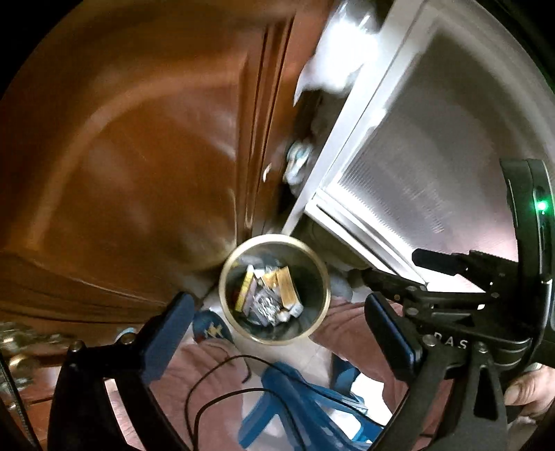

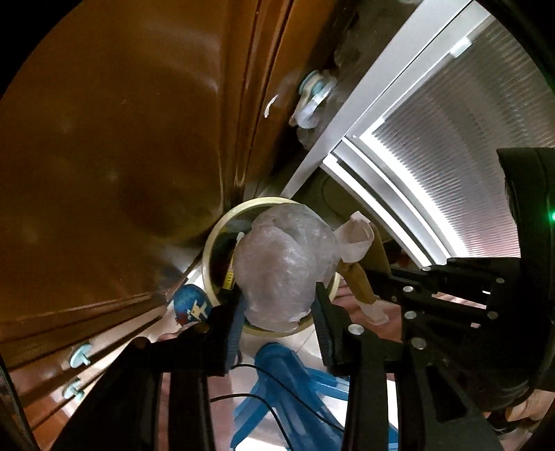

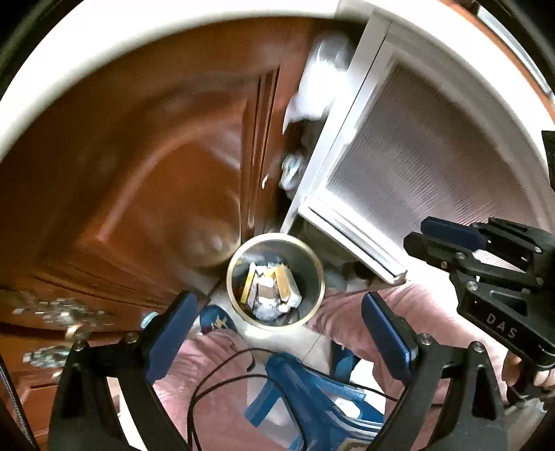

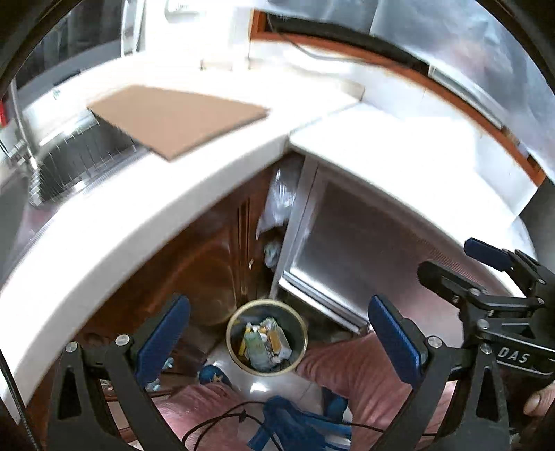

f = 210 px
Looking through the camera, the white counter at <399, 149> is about 0.285 m away.
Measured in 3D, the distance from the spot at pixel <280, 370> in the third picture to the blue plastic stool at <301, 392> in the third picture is 0.148 m.
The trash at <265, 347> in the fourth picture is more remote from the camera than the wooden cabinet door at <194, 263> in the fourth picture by 0.377 m.
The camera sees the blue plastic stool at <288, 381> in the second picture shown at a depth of 0.404 m.
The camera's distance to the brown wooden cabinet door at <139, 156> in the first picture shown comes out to 0.097 m.
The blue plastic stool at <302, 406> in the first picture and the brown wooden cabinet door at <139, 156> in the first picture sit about 0.528 m from each other.
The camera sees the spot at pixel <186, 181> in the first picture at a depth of 0.156 m.
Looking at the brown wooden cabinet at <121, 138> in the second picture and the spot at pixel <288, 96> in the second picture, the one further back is the spot at pixel <288, 96> in the second picture.
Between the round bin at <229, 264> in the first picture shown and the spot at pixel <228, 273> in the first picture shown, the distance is 0.021 m.
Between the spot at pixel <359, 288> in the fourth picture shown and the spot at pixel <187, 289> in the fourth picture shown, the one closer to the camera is the spot at pixel <187, 289> in the fourth picture shown.
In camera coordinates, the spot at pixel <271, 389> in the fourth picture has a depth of 0.648 m.
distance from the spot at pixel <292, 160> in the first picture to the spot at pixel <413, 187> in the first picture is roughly 0.183 m
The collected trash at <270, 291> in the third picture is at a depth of 0.622 m.
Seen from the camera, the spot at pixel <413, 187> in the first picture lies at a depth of 0.207 m.
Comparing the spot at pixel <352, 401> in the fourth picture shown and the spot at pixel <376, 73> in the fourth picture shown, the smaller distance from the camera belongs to the spot at pixel <352, 401> in the fourth picture shown.
